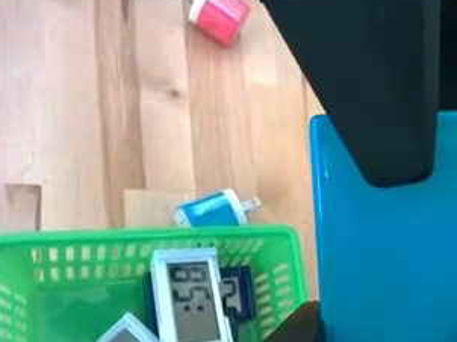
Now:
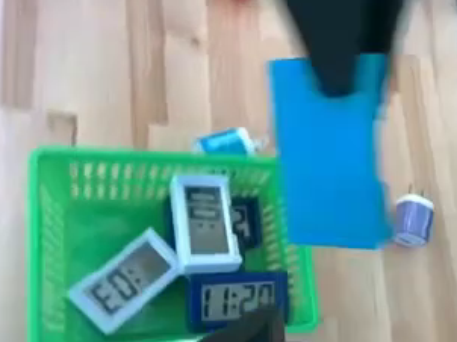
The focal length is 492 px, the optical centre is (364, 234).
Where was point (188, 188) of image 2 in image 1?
[171, 265]
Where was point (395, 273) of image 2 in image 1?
hidden
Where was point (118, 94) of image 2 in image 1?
[89, 157]
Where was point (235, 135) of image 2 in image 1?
[222, 198]
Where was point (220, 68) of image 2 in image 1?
[202, 122]
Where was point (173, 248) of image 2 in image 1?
[155, 335]
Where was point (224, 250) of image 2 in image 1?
[215, 337]
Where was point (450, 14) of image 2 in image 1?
hidden
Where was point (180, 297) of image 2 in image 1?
out of view
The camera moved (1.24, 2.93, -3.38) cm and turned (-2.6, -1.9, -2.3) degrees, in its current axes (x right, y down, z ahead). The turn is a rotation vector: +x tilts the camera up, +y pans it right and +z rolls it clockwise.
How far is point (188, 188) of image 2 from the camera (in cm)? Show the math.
Match in image 1: (171, 265)
Lens distortion: small
With the camera's turn undone = (171, 265) rotated by (2.6, 1.9, 2.3) degrees = (189, 235)
Shift in y = 235 − 188 = 47 px
Pixels from centre = 235 − 234 = 1 px
Depth = (focal length × move down − pixels from centre × move ahead) ÷ shift = (492 × 2.93 − 1 × (-3.38)) ÷ 47 = (1441.56 − (-3.38)) ÷ 47 = 1444.94 ÷ 47 = 30.7 cm
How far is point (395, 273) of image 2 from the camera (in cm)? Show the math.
Match in image 1: hidden, so can't triangulate
Depth by eye ≈ 40.7 cm
